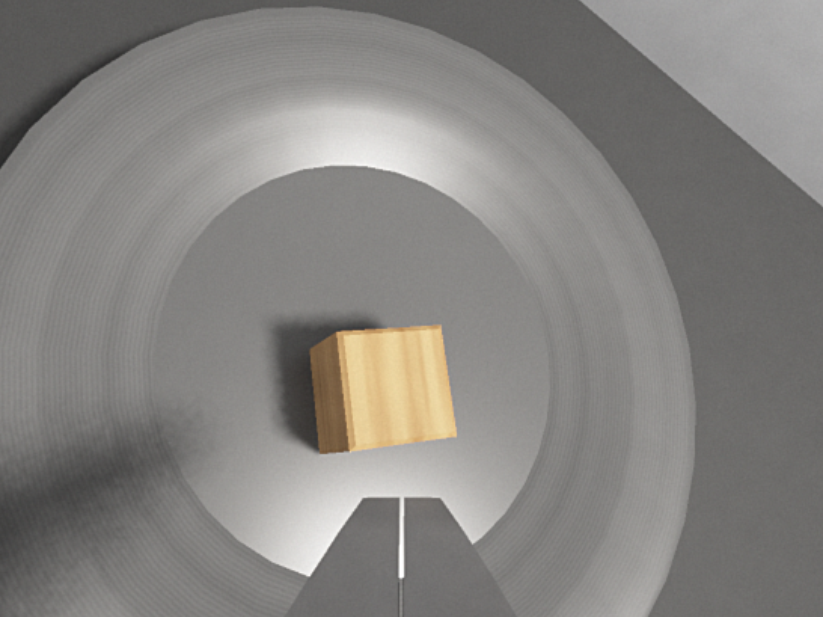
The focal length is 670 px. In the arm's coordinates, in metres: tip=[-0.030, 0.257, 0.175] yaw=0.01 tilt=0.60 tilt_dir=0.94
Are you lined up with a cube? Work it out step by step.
Cube: at (382, 388)
Spot straight below the gripper: (301, 495)
Error right in the image ~ 0.012 m
Error up in the image ~ 0.027 m
Image right, in the arm's axes = (cos(yaw), sin(yaw)) = (cos(0.01), sin(0.01)) = (1.000, 0.010)
Image up, in the arm's axes = (-sin(yaw), cos(yaw)) = (-0.010, 1.000)
Move = error right * image right + error up * image up = 0.012 * (1.000, 0.010) + 0.027 * (-0.010, 1.000) = (0.012, 0.027) m
Goal = tip + move = (-0.030, 0.257) + (0.012, 0.027) = (-0.018, 0.284) m
Distance to move = sqrt(0.012**2 + 0.027**2) = 0.030 m
Lined up (within 0.02 m)? 0.030 >= 0.02, so no
